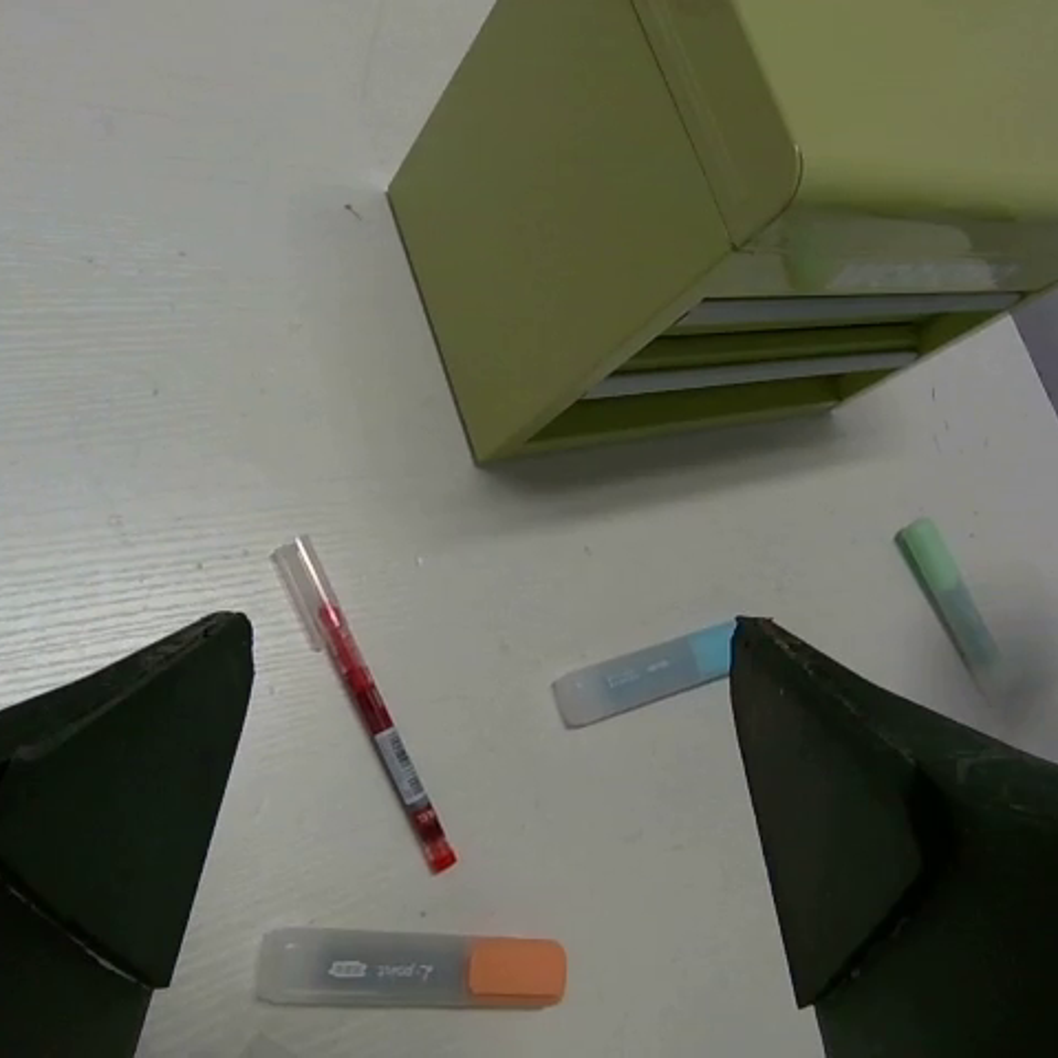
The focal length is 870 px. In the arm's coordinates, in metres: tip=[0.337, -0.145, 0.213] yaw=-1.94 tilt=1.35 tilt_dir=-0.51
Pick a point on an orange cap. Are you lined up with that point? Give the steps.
Orange cap: at (516, 970)
Spot straight below the gripper: (219, 782)
Error right in the picture ≈ 0.115 m
Error up in the picture ≈ -0.062 m
Picture right, in the arm's axes = (cos(yaw), sin(yaw)) = (cos(-1.94), sin(-1.94)) = (-0.361, -0.933)
Picture up, in the arm's axes = (-sin(yaw), cos(yaw)) = (0.933, -0.361)
Move = error right * picture right + error up * picture up = 0.115 * (-0.361, -0.933) + (-0.062) * (0.933, -0.361) = (-0.099, -0.085) m
New position = tip + move = (0.337, -0.145) + (-0.099, -0.085) = (0.238, -0.230) m
Length of the move = sqrt((-0.099)^2 + (-0.085)^2) = 0.130 m
Lined up (within 0.02 m)? 0.130 >= 0.02, so no
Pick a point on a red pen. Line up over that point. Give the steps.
Red pen: at (296, 560)
Spot straight below the gripper: (219, 782)
Error right in the picture ≈ 0.016 m
Error up in the picture ≈ 0.087 m
Picture right, in the arm's axes = (cos(yaw), sin(yaw)) = (cos(-1.94), sin(-1.94)) = (-0.361, -0.933)
Picture up, in the arm's axes = (-sin(yaw), cos(yaw)) = (0.933, -0.361)
Move = error right * picture right + error up * picture up = 0.016 * (-0.361, -0.933) + 0.087 * (0.933, -0.361) = (0.075, -0.046) m
New position = tip + move = (0.337, -0.145) + (0.075, -0.046) = (0.412, -0.191) m
Length of the move = sqrt(0.075^2 + (-0.046)^2) = 0.088 m
Lined up to begin with (within 0.02 m)? 0.088 >= 0.02, so no
